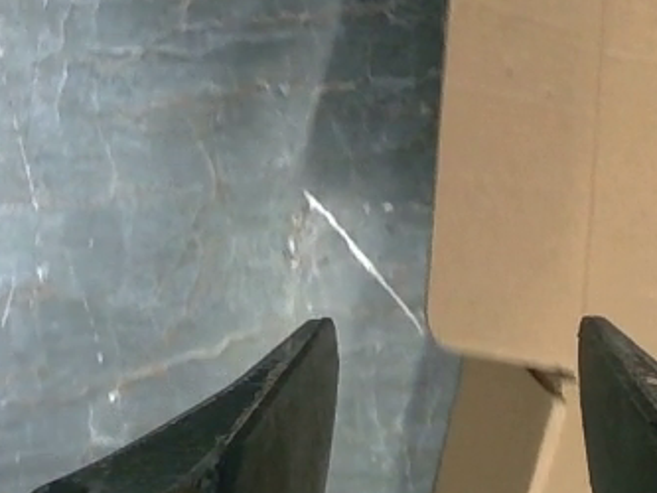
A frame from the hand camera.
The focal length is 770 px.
Distance from camera to the surface at [460, 488]: does it exceed 0.16 metres? Write 1 for yes and 0 for no.
Answer: 1
am i right that the surface at [614, 38] is further from camera than the surface at [490, 422]
Write 1 for yes and 0 for no.
Answer: 0
Which is nearest the camera out of the surface at [537, 26] and the surface at [89, 304]?
Answer: surface at [537, 26]
What's the depth of the surface at [44, 215] in this frame? Use meters. Leave out the unit.
Answer: 0.227
